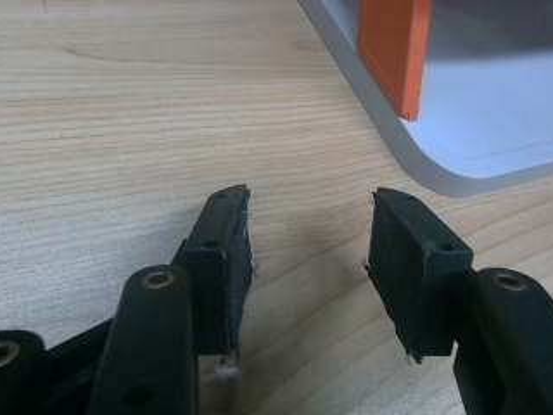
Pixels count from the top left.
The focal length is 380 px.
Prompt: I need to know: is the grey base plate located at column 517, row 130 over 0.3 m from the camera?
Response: No.

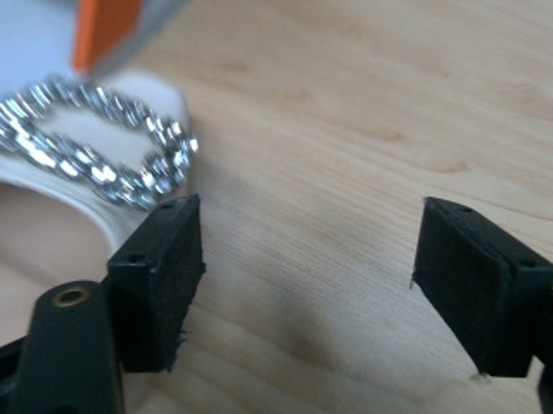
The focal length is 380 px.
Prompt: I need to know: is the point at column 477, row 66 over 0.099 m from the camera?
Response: Yes.

